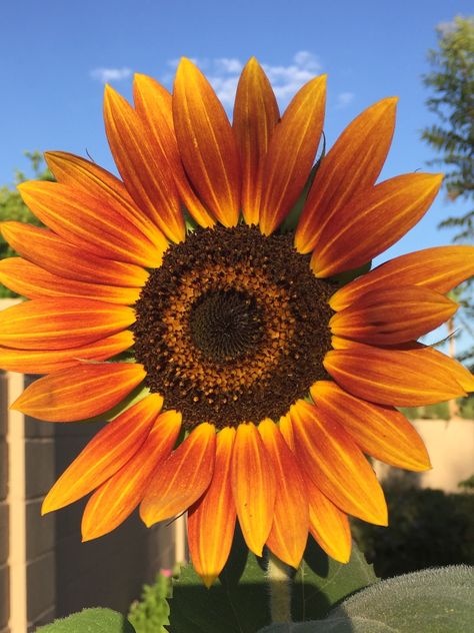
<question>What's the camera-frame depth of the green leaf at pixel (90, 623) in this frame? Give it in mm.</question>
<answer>471mm</answer>
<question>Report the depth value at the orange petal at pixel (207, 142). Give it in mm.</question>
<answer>427mm</answer>
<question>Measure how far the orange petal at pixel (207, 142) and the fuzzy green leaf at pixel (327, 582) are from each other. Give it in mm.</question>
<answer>195mm</answer>
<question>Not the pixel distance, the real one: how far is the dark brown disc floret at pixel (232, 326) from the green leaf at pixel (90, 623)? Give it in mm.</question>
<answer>142mm</answer>
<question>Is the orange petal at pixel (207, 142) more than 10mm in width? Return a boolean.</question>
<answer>true</answer>
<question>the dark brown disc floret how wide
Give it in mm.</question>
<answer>84mm</answer>
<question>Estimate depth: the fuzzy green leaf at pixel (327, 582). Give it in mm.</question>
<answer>473mm</answer>
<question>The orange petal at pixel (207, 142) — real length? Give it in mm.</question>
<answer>67mm</answer>
